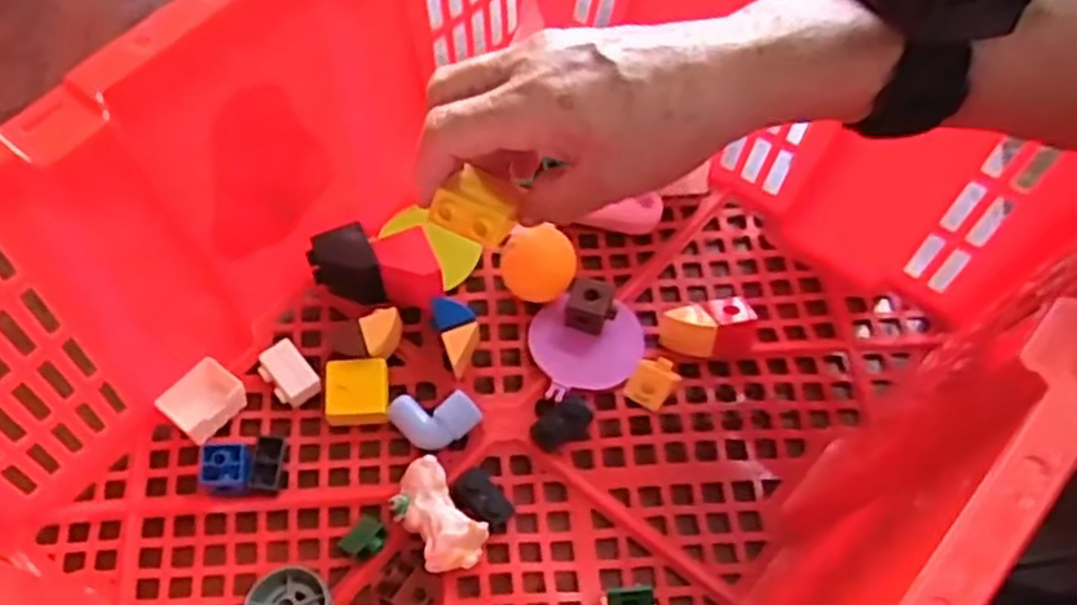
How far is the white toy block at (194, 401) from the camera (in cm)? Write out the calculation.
Opposite edges: (174, 426), (235, 375)
Real size ≈ 4.0 cm
Size in the image = √((235 − 174)² + (426 − 375)²) = 80 px
Focal length ≈ 860 px
Depth = focal length × real size / size in the image = 860 × 4.0 / 80 = 43.0 cm
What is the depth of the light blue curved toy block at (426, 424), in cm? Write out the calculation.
Opposite edges: (388, 421), (481, 415)
Real size ≈ 4.6 cm
Size in the image = √((481 − 388)² + (421 − 415)²) = 93 px
Depth = focal length × real size / size in the image = 860 × 4.6 / 93 = 42.5 cm
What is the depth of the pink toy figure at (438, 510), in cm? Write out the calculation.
Opposite edges: (405, 471), (475, 565)
Real size ≈ 5.4 cm
Size in the image = √((475 − 405)² + (565 − 471)²) = 117 px
Depth = focal length × real size / size in the image = 860 × 5.4 / 117 = 39.7 cm
